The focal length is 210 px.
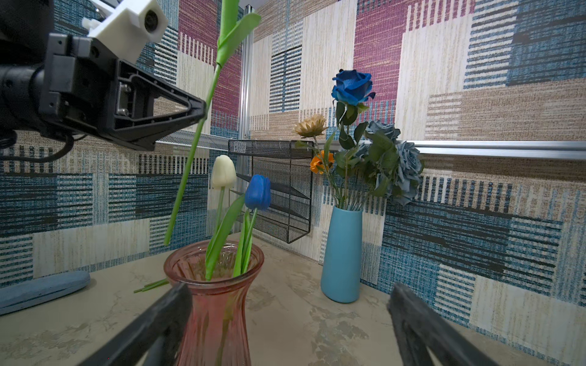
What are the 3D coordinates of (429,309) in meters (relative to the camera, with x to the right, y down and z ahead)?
(0.052, 0.045, 0.076)

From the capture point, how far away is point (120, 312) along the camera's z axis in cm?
42.6

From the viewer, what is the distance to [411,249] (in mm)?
564

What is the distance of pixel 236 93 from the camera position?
93.1 cm

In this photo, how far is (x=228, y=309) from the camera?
198 millimetres

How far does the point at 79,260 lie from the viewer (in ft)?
1.94

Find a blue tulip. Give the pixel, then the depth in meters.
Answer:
(258, 191), 0.268 meters

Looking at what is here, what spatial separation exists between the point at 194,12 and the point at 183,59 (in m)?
0.17

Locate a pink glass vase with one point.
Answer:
(215, 304)

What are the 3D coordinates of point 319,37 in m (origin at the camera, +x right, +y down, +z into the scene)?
(0.101, -0.458, 0.704)

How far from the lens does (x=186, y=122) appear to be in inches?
7.91

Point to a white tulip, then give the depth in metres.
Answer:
(223, 171), 0.270 metres

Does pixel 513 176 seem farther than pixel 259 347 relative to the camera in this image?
Yes

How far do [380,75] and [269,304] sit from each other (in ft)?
2.11

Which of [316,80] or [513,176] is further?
[316,80]

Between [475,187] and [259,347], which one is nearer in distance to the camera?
[259,347]

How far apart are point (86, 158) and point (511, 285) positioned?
3.601 ft

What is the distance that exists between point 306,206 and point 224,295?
1.901 feet

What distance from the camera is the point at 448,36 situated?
1.609 ft

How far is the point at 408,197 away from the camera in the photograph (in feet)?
1.66
